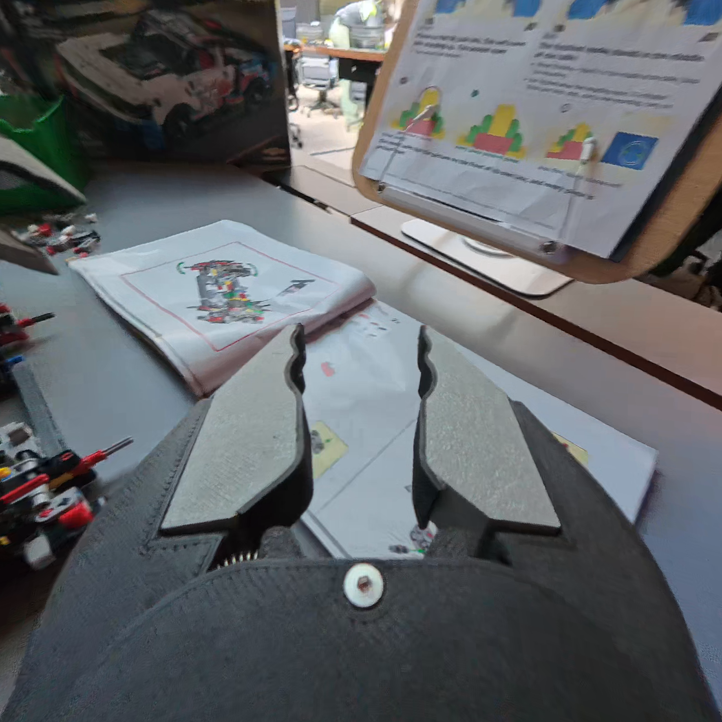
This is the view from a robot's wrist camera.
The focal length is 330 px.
<question>Is distance camera to the green bin @ [34, 138] smaller than 76 cm? True or false?</question>
<answer>true</answer>
<question>The partly built model @ [26, 489] — depth? Report lengths in centimetres. Use a full sentence.</question>
<answer>The estimated depth of the partly built model @ [26, 489] from the camera is 14.7 cm.</answer>
<question>If I'm looking through this camera, how far away is the wooden stand @ [671, 227]? Report lengths in centimetres. Use a full sentence.</question>
<answer>The camera sees the wooden stand @ [671, 227] at a depth of 25.4 cm.</answer>
<question>If you measured from the camera, how much farther would the booklet @ [233, 290] be than the surface at [221, 465]? Report lengths in centimetres. Use a full sentence.</question>
<answer>Depth-wise, the booklet @ [233, 290] exceeds the surface at [221, 465] by 24.0 cm.</answer>
<question>please estimate depth for the surface at [378, 285]
Report lengths in centimetres. Use a full sentence.</question>
<answer>The surface at [378, 285] is at a depth of 36.2 cm.</answer>
<question>Measured from the camera, is the surface at [701, 540] farther than the surface at [549, 704]? True or false?</question>
<answer>true</answer>
<question>Estimate depth: the surface at [530, 381]. Report lengths in centimetres. Use a full sentence.</question>
<answer>From the lens, the surface at [530, 381] is about 27.0 cm away.</answer>
<question>Estimate depth: the surface at [648, 123]. Report lengths in centimetres. Use a full sentence.</question>
<answer>The distance from the camera to the surface at [648, 123] is 25.5 cm.</answer>
